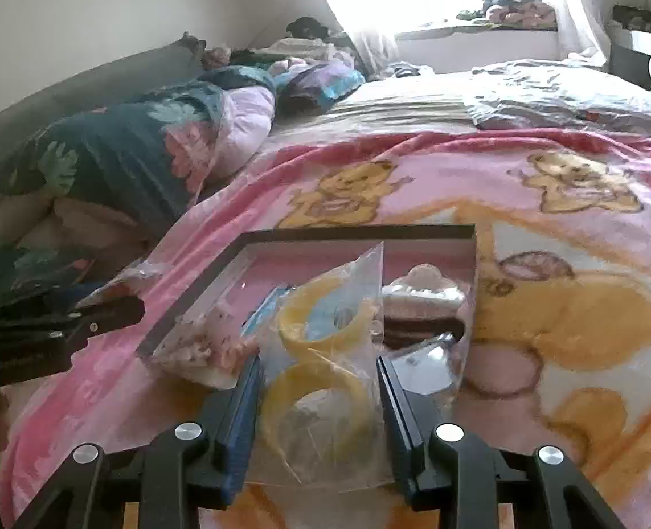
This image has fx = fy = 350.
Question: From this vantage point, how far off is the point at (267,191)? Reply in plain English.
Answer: From the lens, the point at (267,191) is about 65.7 centimeters away.

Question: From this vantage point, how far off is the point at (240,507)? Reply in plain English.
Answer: From the lens, the point at (240,507) is about 19.5 centimeters away.

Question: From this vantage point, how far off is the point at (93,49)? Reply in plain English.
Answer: From the lens, the point at (93,49) is about 130.9 centimeters away.

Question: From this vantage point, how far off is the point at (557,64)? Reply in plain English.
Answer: From the lens, the point at (557,64) is about 116.7 centimeters away.

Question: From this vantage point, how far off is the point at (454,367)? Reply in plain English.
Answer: From the lens, the point at (454,367) is about 20.6 centimeters away.

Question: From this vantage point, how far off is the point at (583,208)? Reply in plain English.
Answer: From the lens, the point at (583,208) is about 35.4 centimeters away.

